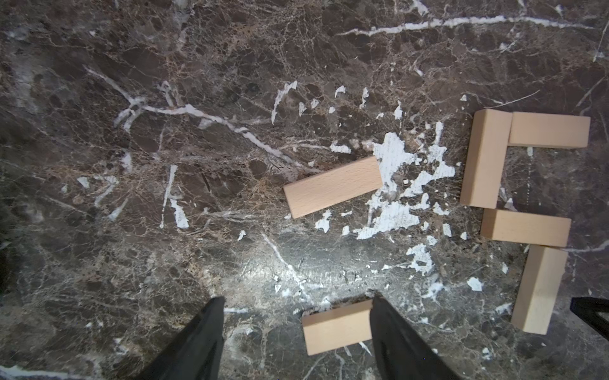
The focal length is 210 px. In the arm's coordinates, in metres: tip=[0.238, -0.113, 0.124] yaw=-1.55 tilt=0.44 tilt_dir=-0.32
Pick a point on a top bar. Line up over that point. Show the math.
Top bar: pixel (549, 131)
Where the gripper would land: (280, 239)
Offset right in the picture ≈ 0.270 m
Offset up in the picture ≈ 0.097 m
Picture right, in the arm's axes = (cos(yaw), sin(yaw)) = (cos(-1.55), sin(-1.55)) = (0.021, -1.000)
Picture up, in the arm's axes = (-sin(yaw), cos(yaw)) = (1.000, 0.021)
Move = offset right · picture right + offset up · picture up = 0.270 · (0.021, -1.000) + 0.097 · (1.000, 0.021) = (0.103, -0.268) m
New position = tip + move = (0.238, -0.113) + (0.103, -0.268) = (0.341, -0.381) m
Length of the move = √(0.103² + (-0.268)²) = 0.287 m
Already lined up (within 0.02 m)? 0.287 ≥ 0.02, so no
